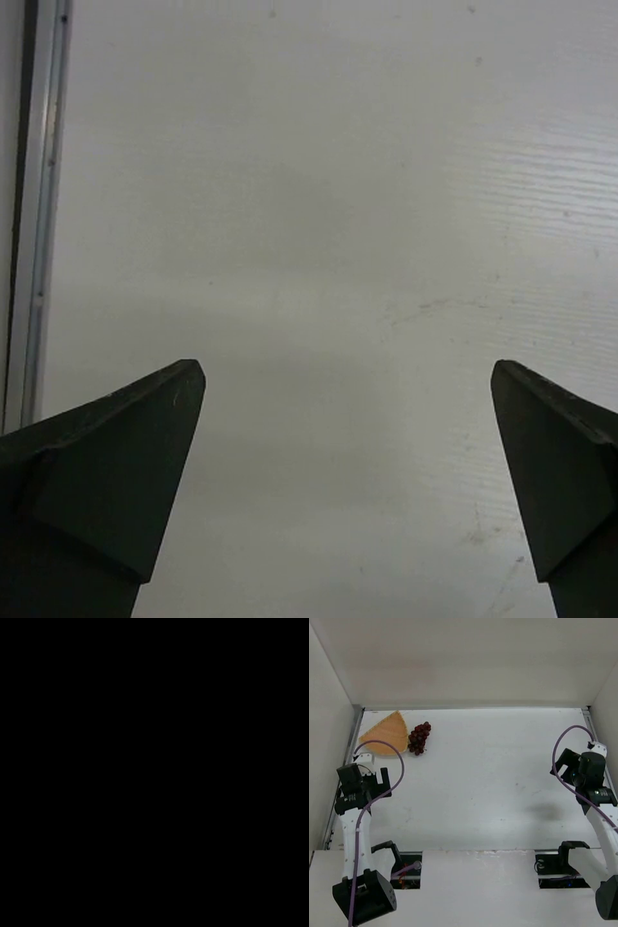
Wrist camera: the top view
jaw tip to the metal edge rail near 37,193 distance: 21.7 cm
